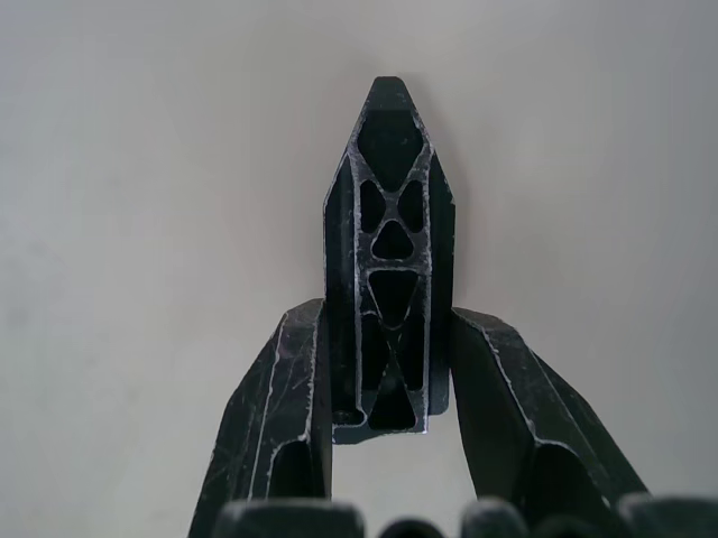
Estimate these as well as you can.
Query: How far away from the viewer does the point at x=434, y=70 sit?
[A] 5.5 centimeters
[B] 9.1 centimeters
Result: [B] 9.1 centimeters
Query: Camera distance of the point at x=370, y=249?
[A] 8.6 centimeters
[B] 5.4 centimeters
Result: [A] 8.6 centimeters
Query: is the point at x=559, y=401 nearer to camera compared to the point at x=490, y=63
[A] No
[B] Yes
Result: [B] Yes
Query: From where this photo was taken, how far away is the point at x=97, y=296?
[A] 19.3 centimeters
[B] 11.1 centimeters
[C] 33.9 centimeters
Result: [B] 11.1 centimeters
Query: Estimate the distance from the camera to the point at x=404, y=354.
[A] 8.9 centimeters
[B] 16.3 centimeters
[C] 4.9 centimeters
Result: [A] 8.9 centimeters
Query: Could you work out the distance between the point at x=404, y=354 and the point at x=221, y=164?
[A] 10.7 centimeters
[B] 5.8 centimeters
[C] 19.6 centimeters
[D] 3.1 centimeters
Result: [B] 5.8 centimeters
